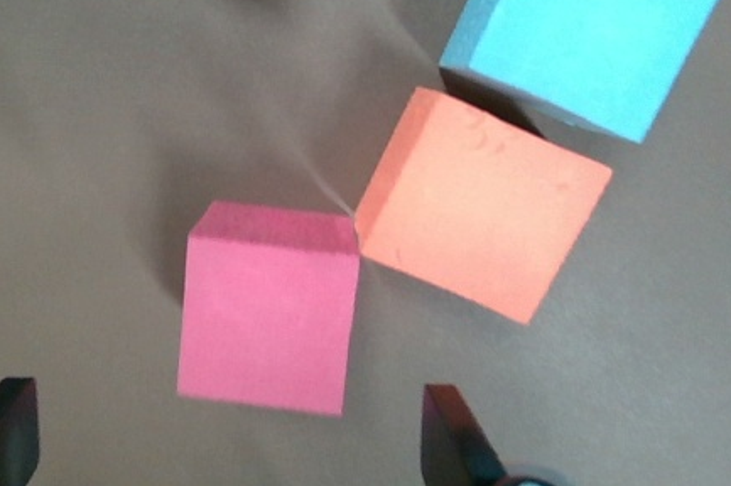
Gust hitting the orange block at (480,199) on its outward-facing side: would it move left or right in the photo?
left
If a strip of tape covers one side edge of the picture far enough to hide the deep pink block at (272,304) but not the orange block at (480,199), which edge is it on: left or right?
left
